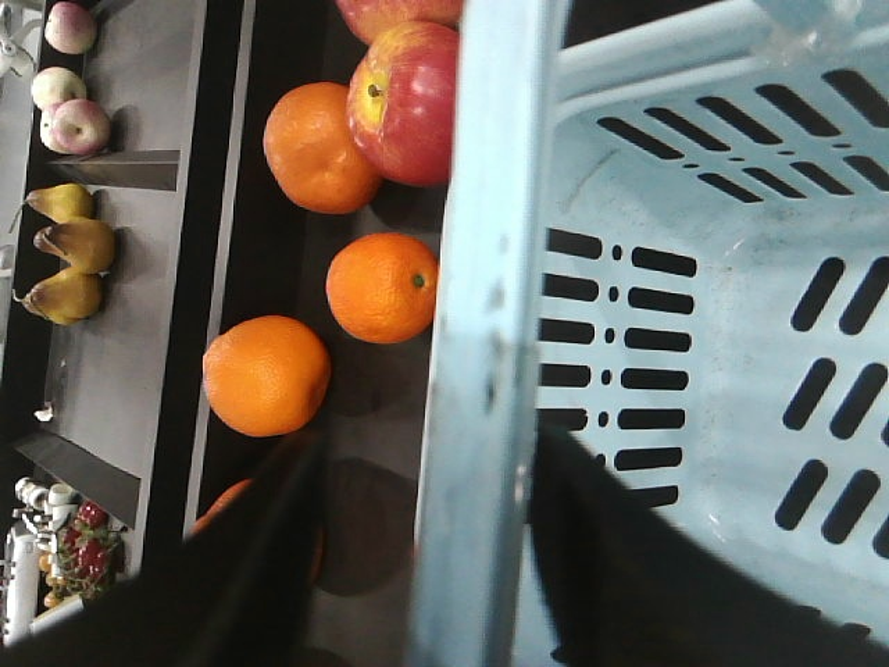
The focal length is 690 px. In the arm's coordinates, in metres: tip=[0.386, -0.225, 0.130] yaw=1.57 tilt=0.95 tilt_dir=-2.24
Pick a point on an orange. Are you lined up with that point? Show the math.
Orange: at (320, 167)
Spot straight below the gripper: (431, 476)
Offset right in the image: about -0.287 m
Offset up in the image: about 0.173 m
Image right, in the arm's axes = (cos(yaw), sin(yaw)) = (cos(1.57), sin(1.57)) = (0.001, 1.000)
Image up, in the arm's axes = (-sin(yaw), cos(yaw)) = (-1.000, 0.001)
Move = offset right * image right + offset up * image up = -0.287 * (0.001, 1.000) + 0.173 * (-1.000, 0.001) = (-0.173, -0.287) m
Goal = tip + move = (0.386, -0.225) + (-0.173, -0.287) = (0.213, -0.512) m
Distance to move = sqrt((-0.173)^2 + (-0.287)^2) = 0.335 m
Lined up (within 0.02 m)? 0.335 >= 0.02, so no
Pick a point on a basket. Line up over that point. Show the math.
Basket: at (664, 249)
Spot straight below the gripper: (431, 476)
Offset right in the image: about -0.048 m (measured parallel to the ground, though from here the point appears right of the landing spot)
Offset up in the image: about 0.079 m
Image right, in the arm's axes = (cos(yaw), sin(yaw)) = (cos(1.57), sin(1.57)) = (0.001, 1.000)
Image up, in the arm's axes = (-sin(yaw), cos(yaw)) = (-1.000, 0.001)
Move = offset right * image right + offset up * image up = -0.048 * (0.001, 1.000) + 0.079 * (-1.000, 0.001) = (-0.079, -0.048) m
Goal = tip + move = (0.386, -0.225) + (-0.079, -0.048) = (0.307, -0.273) m
Distance to move = sqrt((-0.079)^2 + (-0.048)^2) = 0.092 m
Lined up before moving (within 0.02 m)? 0.092 >= 0.02, so no
